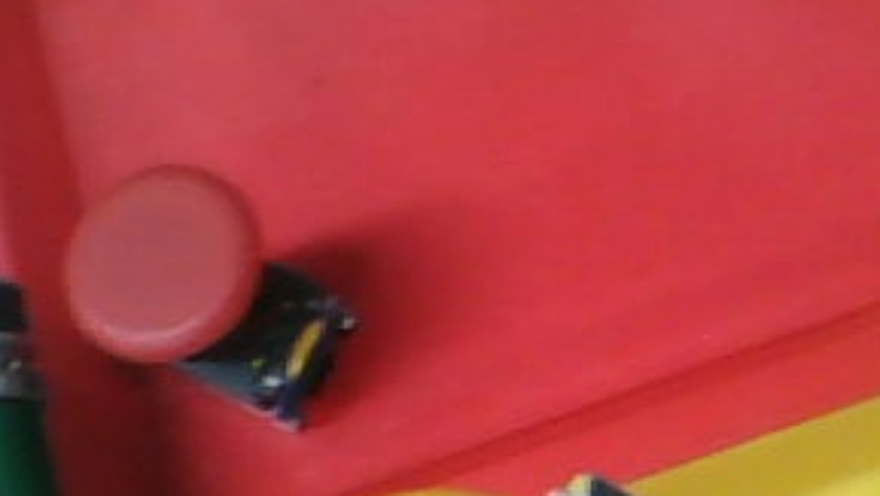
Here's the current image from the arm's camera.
Would a small pan to the right move the large round red button at pixel x=162, y=266 closer to the edge of the picture?
yes
If the large round red button at pixel x=162, y=266 were pushed to the left in the image, would it end up nearer the photo's centre?
no
